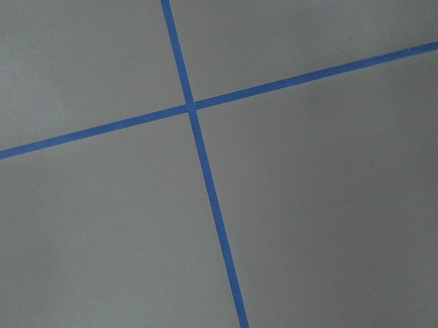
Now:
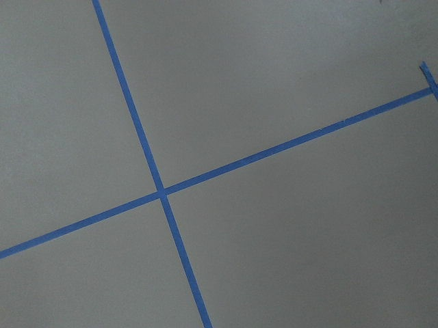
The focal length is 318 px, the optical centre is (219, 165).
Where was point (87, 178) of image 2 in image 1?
[106, 80]
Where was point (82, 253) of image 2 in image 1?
[95, 163]
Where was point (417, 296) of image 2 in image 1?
out of view
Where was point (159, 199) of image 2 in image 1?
[187, 113]
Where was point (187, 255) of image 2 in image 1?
[212, 178]
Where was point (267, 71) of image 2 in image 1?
out of view
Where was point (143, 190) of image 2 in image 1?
[169, 101]
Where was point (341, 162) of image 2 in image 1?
[397, 96]
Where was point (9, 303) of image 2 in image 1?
[10, 208]
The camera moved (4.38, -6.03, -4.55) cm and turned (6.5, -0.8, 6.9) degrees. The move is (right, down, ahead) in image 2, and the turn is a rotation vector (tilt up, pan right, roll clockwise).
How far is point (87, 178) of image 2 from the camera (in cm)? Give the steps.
Same point in image 1: (106, 80)
Lens distortion: small
Corrected for the turn = (106, 80) rotated by (-6.5, 0.8, -6.9) degrees = (106, 131)
Parallax in y = 131 - 178 = -47 px
Pixels from centre = 131 - 165 = -34 px
Depth = (focal length * move down - pixels from centre * move ahead) / parallax = (318 * (-6.03) - (-34) * (-4.55)) / (-47) = (-1917.54 - 154.7) / (-47) = -2072.24 / (-47) = 44.1 cm
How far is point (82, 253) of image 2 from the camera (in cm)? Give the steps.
Same point in image 1: (95, 163)
Lens distortion: small
Corrected for the turn = (95, 163) rotated by (-6.5, 0.8, -6.9) degrees = (102, 214)
Parallax in y = 214 - 253 = -39 px
Pixels from centre = 214 - 165 = 49 px
Depth = (focal length * move down - pixels from centre * move ahead) / parallax = (318 * (-6.03) - 49 * (-4.55)) / (-39) = (-1917.54 - (-222.95)) / (-39) = -1694.59 / (-39) = 43.5 cm
